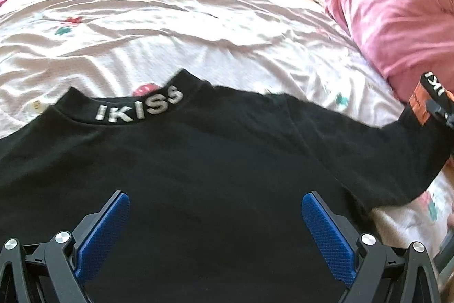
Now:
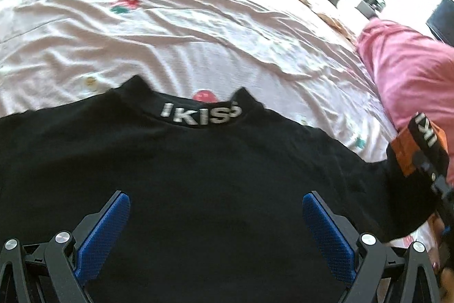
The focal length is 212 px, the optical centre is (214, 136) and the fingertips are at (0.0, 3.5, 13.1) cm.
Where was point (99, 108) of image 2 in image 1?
[40, 127]
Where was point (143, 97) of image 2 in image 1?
[78, 106]
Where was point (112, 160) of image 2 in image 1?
[54, 173]
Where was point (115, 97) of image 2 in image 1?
[52, 113]
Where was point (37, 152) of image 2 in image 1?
out of view
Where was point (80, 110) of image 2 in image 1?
[26, 133]
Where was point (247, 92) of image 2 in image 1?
[188, 74]
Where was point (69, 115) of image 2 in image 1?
[18, 140]
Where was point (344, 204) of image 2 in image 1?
[330, 174]
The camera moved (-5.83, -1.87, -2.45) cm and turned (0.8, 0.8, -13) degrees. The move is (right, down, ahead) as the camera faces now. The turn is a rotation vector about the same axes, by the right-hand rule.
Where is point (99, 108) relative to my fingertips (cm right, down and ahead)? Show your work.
Same point in image 1: (40, 127)
Lens distortion: too large to triangulate
Depth by eye ≈ 18.2 cm
Right of the camera ≈ -11.0 cm
Down from the camera ≈ -2.7 cm
Offset = (right, down, depth) - fingertips = (-11.0, -2.7, 18.2) - (0.0, 3.5, 13.1) = (-11.0, -6.2, 5.1) cm
Would closing now pinch that exact spot? no
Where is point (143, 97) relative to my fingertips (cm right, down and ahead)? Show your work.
Same point in image 1: (78, 106)
Lens distortion: too large to triangulate
Depth by eye ≈ 20.6 cm
Right of the camera ≈ -7.2 cm
Down from the camera ≈ -4.0 cm
Offset = (right, down, depth) - fingertips = (-7.2, -4.0, 20.6) - (0.0, 3.5, 13.1) = (-7.2, -7.5, 7.5) cm
Would closing now pinch that exact spot? no
